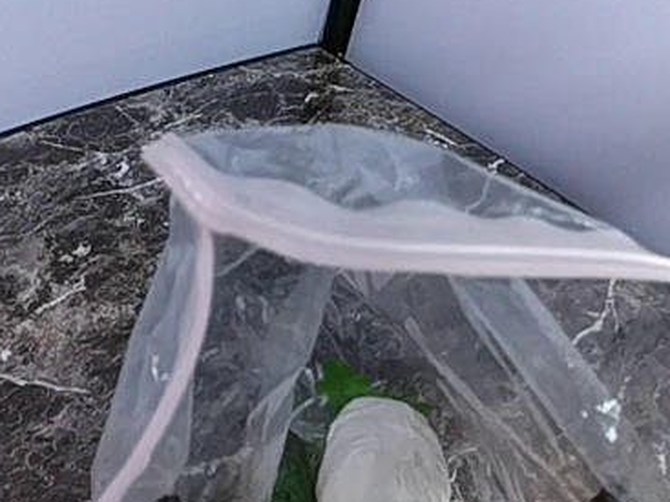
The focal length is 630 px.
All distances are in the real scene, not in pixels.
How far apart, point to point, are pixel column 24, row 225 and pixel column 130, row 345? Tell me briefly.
approx 15.2 centimeters
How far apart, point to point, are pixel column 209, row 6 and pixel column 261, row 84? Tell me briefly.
approx 11.0 centimeters
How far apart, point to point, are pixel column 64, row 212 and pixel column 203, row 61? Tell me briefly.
approx 31.3 centimeters
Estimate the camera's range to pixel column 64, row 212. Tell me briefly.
That's 47.2 centimeters.
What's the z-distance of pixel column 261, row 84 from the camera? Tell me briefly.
Depth: 69.2 centimeters.
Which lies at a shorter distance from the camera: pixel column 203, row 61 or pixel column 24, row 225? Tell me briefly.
The closer one is pixel column 24, row 225.
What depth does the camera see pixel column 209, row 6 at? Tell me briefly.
It's roughly 66.3 centimeters from the lens.
